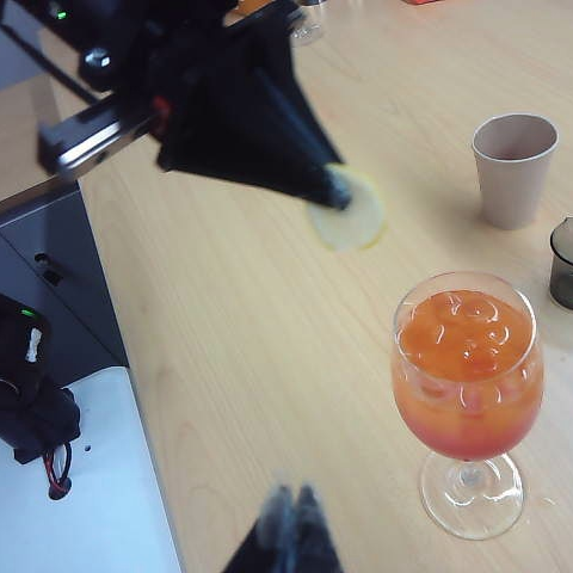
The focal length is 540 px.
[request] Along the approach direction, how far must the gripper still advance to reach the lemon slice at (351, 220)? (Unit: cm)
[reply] ~16.8 cm
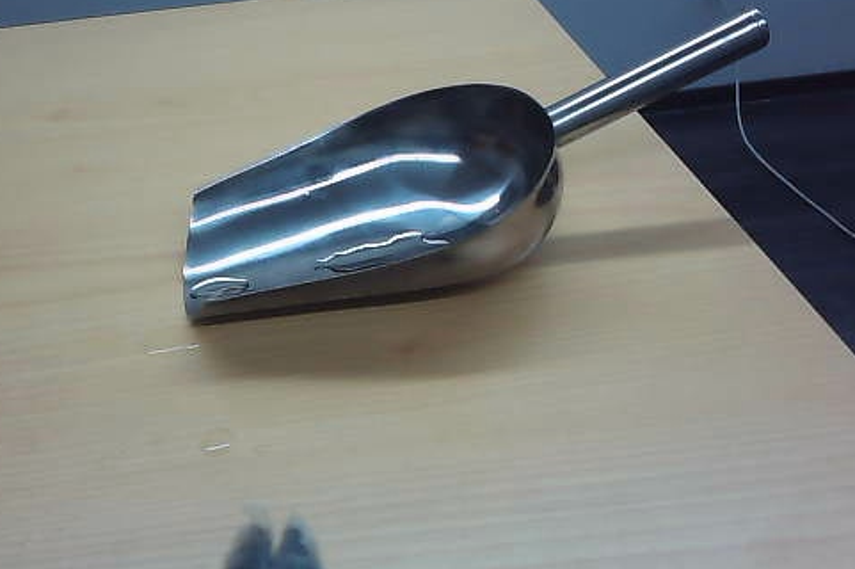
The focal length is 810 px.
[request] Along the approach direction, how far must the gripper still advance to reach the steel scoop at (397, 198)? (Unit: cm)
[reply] ~25.0 cm
